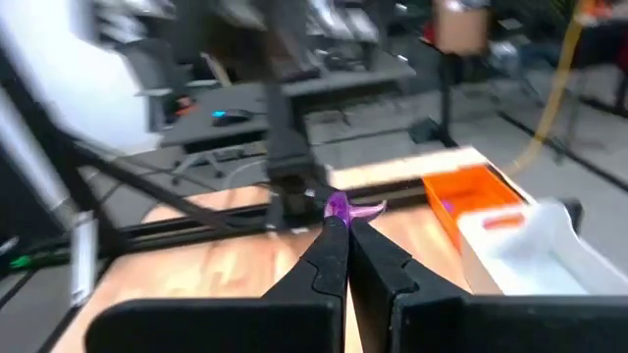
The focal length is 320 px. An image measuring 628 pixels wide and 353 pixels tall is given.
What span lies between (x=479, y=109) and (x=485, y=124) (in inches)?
13.88

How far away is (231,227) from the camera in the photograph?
586mm

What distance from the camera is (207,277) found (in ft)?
1.697

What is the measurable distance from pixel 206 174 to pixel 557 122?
296.4 centimetres

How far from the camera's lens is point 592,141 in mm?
2242

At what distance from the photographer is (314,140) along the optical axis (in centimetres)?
302.3

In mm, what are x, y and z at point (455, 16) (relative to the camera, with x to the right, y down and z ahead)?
(828, -977, 1921)

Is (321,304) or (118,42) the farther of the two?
(118,42)

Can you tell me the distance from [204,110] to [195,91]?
75.85 inches

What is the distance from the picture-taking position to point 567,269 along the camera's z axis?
0.403 meters

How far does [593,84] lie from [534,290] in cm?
371.7

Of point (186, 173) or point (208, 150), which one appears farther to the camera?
point (186, 173)

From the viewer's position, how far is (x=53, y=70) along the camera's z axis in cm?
250.2

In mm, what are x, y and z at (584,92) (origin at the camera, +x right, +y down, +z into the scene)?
(2479, -783, 2944)

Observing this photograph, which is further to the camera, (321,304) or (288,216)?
(288,216)

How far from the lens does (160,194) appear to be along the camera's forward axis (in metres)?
0.549

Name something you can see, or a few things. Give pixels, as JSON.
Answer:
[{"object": "tiny plastic trinket", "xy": [338, 205]}]

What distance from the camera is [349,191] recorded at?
0.634 metres
